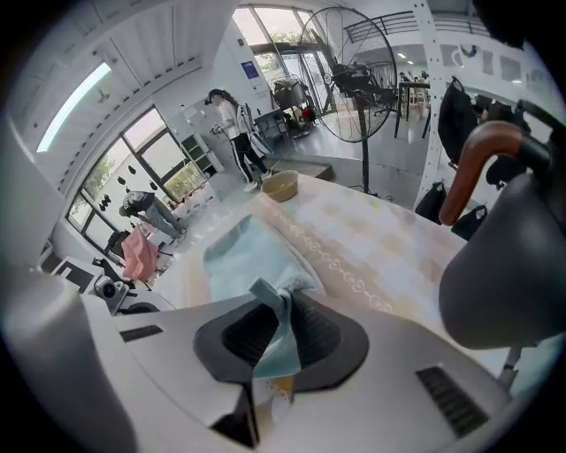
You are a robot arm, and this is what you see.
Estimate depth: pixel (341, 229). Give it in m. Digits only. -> 0.249
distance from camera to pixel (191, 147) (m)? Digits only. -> 1.938
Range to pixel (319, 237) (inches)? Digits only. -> 10.1
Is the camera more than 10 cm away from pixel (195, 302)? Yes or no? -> Yes.
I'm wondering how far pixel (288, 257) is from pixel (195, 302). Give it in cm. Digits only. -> 24.9
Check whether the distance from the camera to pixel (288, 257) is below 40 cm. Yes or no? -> Yes.
